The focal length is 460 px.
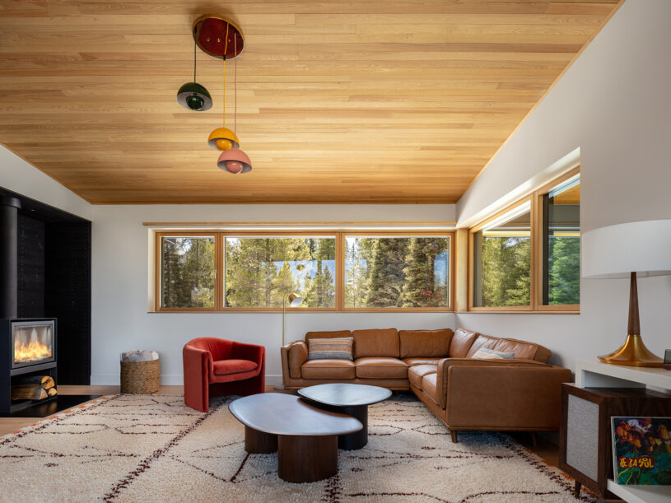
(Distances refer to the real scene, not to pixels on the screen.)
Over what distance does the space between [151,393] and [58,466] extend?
103 inches

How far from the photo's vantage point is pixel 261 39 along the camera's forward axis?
337cm

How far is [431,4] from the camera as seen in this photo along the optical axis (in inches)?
119

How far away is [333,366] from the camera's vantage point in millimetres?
5452

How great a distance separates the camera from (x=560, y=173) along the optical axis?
12.5 ft

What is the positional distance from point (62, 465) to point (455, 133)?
435cm

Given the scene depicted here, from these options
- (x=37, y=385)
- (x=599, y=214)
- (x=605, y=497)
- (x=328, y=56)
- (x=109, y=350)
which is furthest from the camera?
(x=109, y=350)

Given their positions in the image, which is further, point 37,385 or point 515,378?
point 37,385

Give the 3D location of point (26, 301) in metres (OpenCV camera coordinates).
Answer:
(-3.95, 0.64, 6.03)

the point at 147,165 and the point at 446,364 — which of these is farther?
the point at 147,165

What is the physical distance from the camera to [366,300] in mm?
6720

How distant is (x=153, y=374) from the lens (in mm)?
5978

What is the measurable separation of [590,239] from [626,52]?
1227mm

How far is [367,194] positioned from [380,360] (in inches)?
88.2

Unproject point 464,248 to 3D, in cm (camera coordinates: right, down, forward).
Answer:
(185, -5, 654)

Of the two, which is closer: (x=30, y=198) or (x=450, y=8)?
(x=450, y=8)

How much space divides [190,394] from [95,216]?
322 centimetres

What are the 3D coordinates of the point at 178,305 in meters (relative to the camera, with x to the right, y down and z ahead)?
(-2.28, 0.78, 6.79)

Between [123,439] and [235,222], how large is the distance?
3361 millimetres

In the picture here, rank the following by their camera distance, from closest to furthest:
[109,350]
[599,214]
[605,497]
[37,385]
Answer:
1. [605,497]
2. [599,214]
3. [37,385]
4. [109,350]

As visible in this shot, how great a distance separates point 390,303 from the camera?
669 centimetres

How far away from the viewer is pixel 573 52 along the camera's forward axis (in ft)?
10.9

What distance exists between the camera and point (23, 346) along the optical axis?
5.08m
